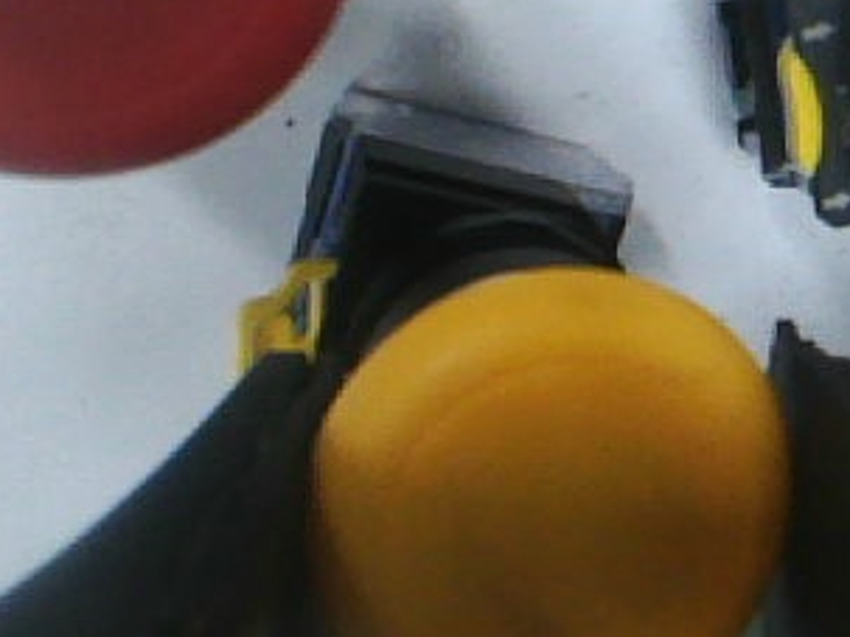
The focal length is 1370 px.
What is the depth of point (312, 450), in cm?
10.8
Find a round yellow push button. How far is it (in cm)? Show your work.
Pixel: (554, 461)
Edge pixels: (315, 503), (786, 503)
Span in the image = 786 - 315 = 471 px
Physical span ≈ 3.7 cm
Distance from the camera = focal length × physical span / span in the image = 1370 × 3.7 / 471 = 10.8 cm
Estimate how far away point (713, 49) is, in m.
0.177
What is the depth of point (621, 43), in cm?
17.4
